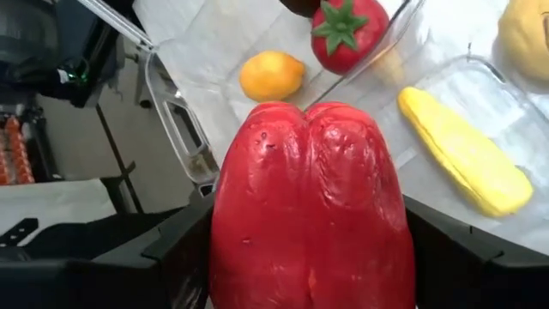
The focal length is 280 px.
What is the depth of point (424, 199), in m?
0.262
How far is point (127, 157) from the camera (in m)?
2.443
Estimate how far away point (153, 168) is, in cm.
221.3
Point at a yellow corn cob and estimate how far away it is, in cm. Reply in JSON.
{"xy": [494, 184], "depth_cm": 20.6}
